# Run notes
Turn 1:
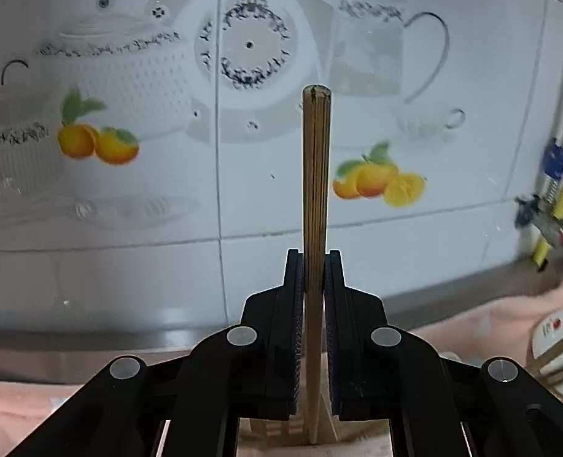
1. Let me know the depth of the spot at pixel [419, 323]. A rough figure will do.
436 millimetres
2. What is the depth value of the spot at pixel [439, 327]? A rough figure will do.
445 millimetres
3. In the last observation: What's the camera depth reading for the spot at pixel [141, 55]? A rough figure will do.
229 millimetres
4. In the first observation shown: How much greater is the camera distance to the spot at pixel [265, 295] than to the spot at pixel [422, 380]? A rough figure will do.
36 millimetres
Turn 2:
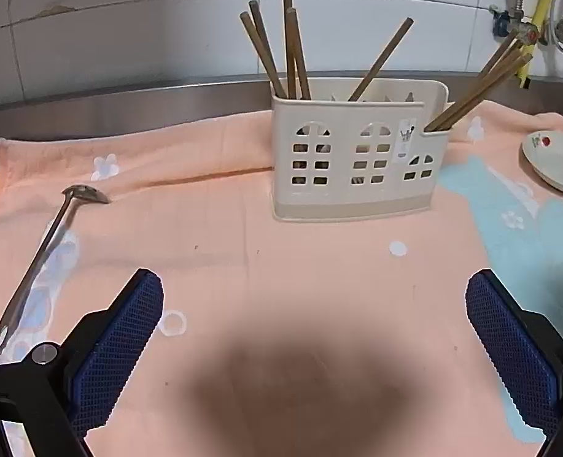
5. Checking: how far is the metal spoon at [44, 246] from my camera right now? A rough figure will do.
339 millimetres
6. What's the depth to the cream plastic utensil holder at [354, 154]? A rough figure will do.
364 millimetres
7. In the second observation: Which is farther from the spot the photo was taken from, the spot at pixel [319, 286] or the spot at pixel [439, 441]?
the spot at pixel [319, 286]
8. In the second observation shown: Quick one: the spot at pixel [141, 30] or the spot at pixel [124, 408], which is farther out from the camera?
the spot at pixel [141, 30]
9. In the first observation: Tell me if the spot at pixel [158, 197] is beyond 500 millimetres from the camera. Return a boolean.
false
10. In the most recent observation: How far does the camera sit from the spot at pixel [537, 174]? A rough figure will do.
488 millimetres
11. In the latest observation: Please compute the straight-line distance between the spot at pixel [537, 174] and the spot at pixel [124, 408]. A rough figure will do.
608 millimetres
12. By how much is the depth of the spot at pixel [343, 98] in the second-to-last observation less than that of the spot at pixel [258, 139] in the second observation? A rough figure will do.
180 millimetres
